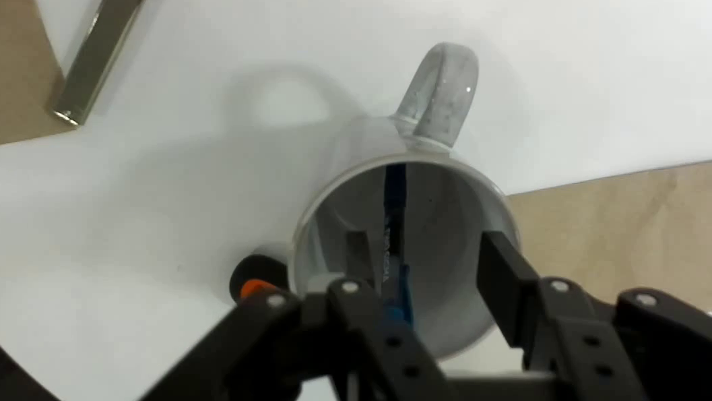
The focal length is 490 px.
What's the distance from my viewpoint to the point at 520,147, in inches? Roughly 12.1 inches.
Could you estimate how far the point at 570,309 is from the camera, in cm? 11.7 centimeters from the camera.
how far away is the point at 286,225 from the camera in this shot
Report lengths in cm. I'd say 30.8 centimeters.
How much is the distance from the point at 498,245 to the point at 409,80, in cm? About 15.9 centimeters, straight-line.
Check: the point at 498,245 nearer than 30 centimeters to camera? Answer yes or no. Yes.
